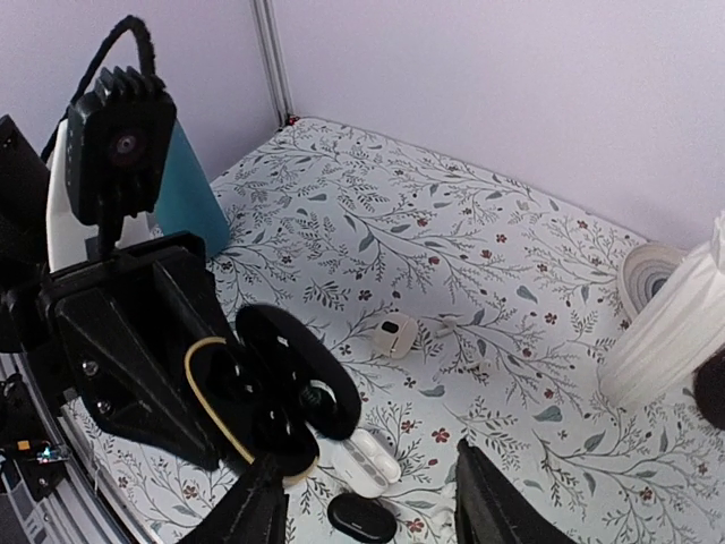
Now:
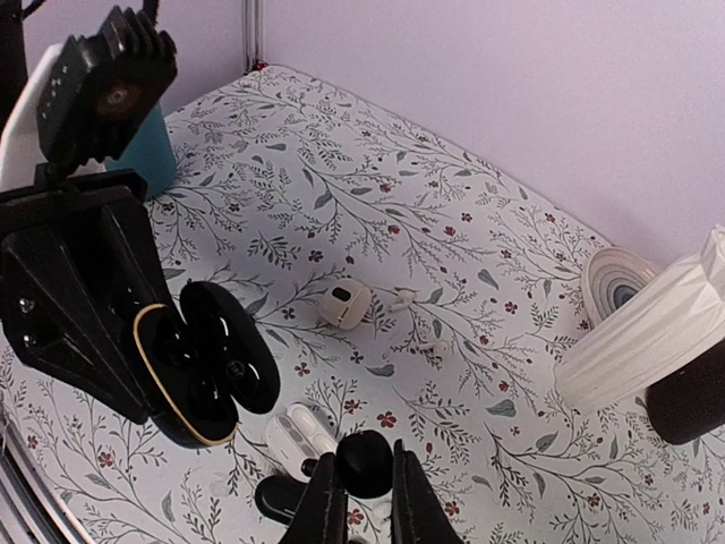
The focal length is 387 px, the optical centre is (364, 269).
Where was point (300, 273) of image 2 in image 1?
[352, 312]
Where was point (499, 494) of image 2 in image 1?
[550, 496]
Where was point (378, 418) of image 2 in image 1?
[433, 435]
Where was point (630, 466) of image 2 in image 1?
[682, 457]
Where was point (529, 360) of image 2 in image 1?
[572, 366]
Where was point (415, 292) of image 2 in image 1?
[458, 317]
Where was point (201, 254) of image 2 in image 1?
hidden
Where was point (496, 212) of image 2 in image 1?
[529, 228]
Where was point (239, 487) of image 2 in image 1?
[311, 507]
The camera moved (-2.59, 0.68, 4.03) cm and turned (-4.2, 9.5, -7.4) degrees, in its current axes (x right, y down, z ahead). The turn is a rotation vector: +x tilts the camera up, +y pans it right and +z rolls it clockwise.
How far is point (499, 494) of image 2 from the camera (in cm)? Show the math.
In image 1: (550, 496)
Lens distortion: too large to triangulate
Estimated depth: about 30.6 cm
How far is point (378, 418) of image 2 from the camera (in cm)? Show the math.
In image 1: (433, 435)
Lens distortion: too large to triangulate
Estimated depth: about 34.0 cm
